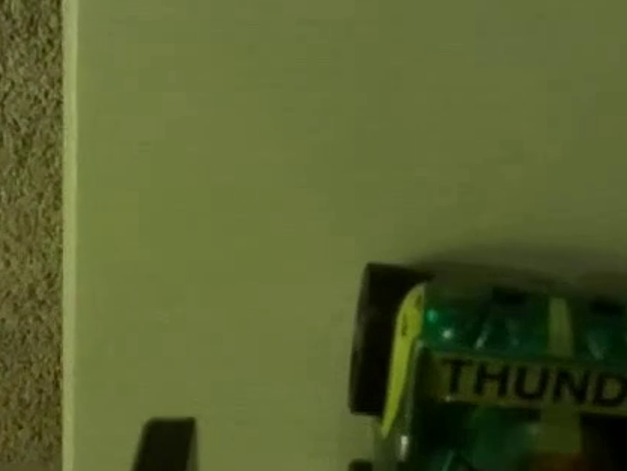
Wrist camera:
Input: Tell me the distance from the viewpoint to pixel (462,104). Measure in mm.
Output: about 205 millimeters
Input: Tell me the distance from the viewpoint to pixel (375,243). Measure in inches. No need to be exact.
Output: about 8 inches
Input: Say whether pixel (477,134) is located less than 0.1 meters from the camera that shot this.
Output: nope
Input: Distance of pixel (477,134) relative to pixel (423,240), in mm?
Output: about 22 millimeters
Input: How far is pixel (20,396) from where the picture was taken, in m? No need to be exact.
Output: about 1.03 meters
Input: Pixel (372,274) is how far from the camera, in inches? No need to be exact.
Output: about 8 inches
